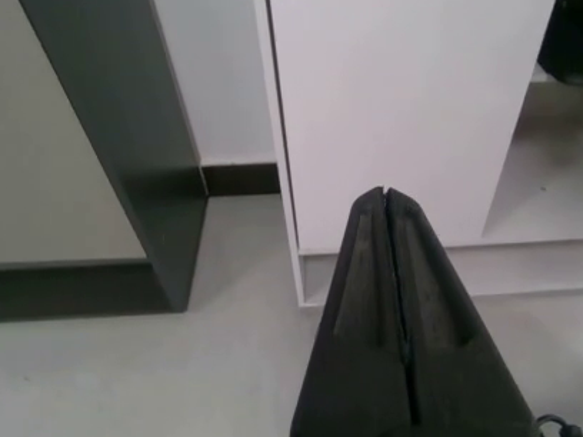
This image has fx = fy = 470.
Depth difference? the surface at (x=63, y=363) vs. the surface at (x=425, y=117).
0.218 metres
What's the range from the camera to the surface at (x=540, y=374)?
0.598 metres
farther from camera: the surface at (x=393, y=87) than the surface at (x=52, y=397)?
No
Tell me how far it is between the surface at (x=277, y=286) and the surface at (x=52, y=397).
0.335 metres
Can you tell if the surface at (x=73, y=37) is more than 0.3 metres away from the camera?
Yes
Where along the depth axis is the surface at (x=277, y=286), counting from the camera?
0.736 metres
